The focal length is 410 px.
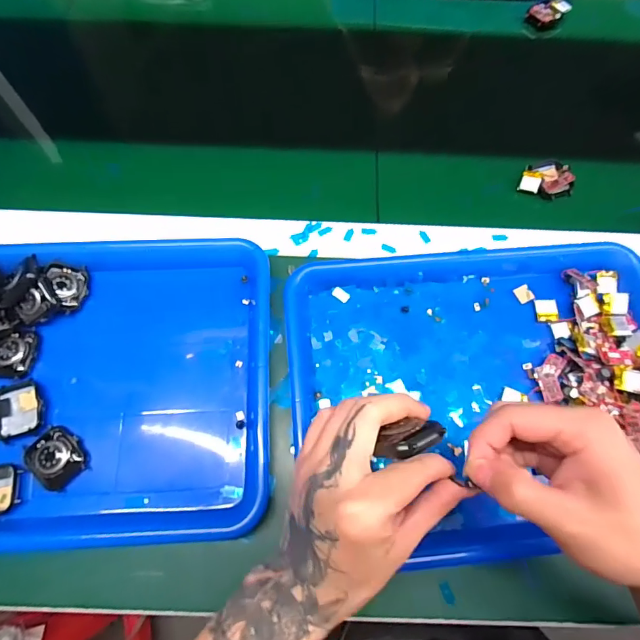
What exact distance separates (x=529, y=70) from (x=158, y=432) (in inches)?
49.51

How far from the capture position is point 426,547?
316mm

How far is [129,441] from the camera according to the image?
0.346 meters

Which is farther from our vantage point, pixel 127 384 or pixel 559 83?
pixel 559 83

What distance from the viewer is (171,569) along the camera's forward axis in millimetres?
311

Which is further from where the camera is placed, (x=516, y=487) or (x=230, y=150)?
(x=230, y=150)

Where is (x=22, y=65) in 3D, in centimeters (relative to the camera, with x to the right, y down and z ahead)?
(-97.9, -83.9, 138.8)

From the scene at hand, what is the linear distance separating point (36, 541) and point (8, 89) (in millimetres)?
814

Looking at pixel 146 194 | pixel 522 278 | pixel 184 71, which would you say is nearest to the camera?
pixel 522 278

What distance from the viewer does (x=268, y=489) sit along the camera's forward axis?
0.313 m

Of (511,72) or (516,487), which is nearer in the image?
(516,487)

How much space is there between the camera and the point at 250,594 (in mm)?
242

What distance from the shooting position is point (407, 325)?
1.246 feet

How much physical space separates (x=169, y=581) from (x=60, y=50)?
1.749m

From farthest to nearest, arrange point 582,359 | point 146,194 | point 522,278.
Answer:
point 146,194 > point 522,278 > point 582,359

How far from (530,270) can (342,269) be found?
0.184 m

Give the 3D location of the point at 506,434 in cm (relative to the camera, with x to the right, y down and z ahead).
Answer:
(10.5, 6.4, 23.0)

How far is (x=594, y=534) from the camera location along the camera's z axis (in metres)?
0.197

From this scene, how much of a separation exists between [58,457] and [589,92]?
53.74 inches

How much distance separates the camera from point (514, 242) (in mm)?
416

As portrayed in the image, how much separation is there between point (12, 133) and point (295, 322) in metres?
0.770

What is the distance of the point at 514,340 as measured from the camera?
37.5cm

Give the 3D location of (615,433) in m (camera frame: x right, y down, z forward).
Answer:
(0.152, 0.058, 0.210)
